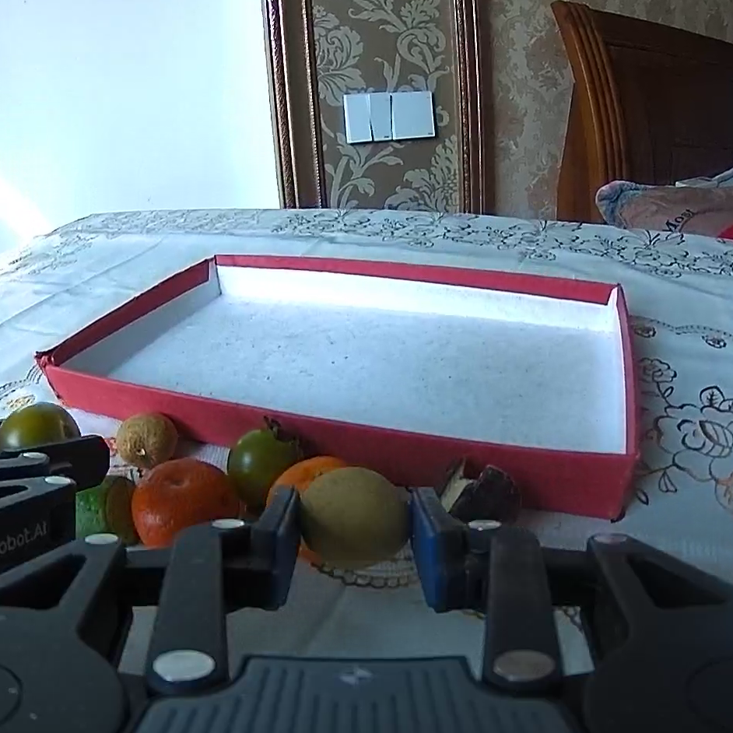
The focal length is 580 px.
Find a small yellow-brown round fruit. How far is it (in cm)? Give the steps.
Pixel: (355, 520)
Edges: (354, 467), (354, 569)
Size in the image = 569 - 467 = 102 px
True size: about 2.5 cm
Depth = focal length * true size / size in the image = 580 * 2.5 / 102 = 14.2 cm
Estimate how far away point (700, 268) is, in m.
0.479
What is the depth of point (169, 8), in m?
0.830
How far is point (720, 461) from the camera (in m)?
0.244
